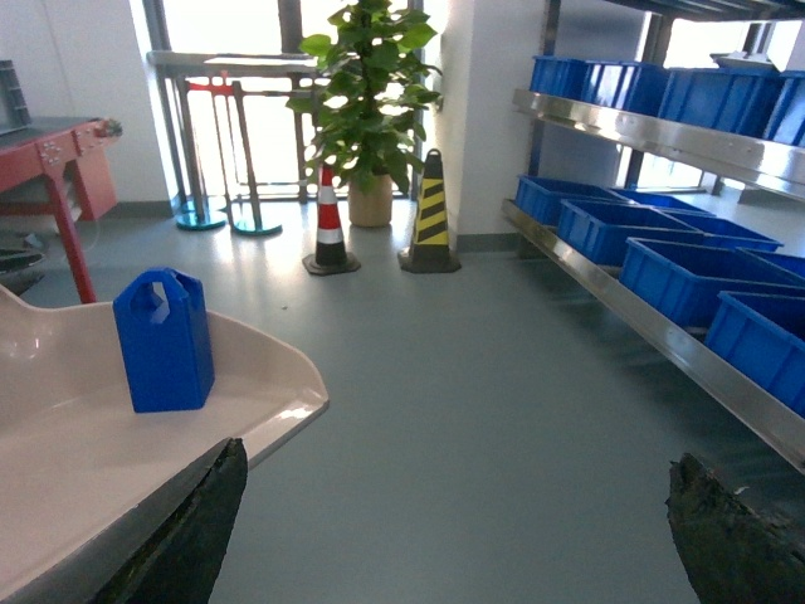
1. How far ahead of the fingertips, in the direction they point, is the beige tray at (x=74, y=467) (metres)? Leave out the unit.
0.123
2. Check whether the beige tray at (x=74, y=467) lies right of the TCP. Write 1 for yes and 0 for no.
0
